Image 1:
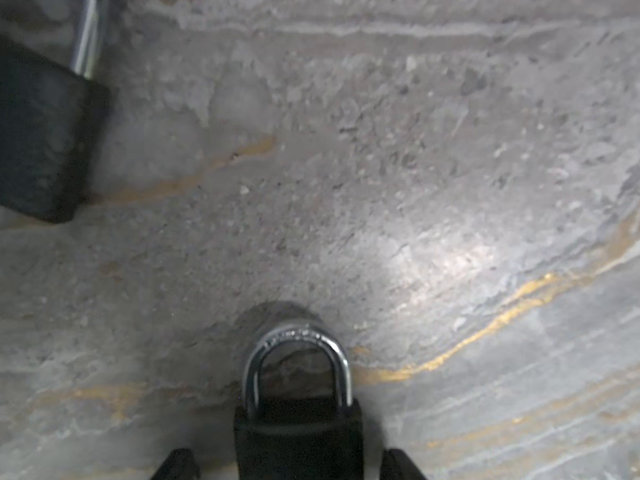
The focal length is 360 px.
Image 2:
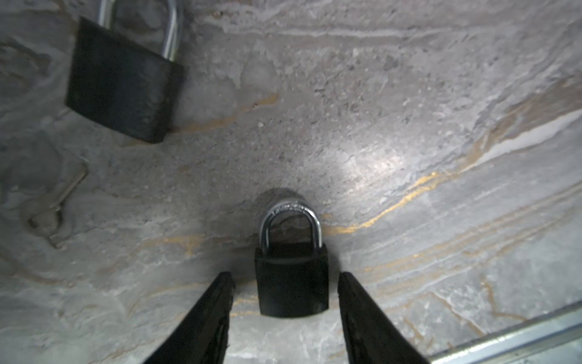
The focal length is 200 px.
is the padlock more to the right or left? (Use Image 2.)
Left.
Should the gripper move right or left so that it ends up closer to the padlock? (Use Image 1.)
Left.
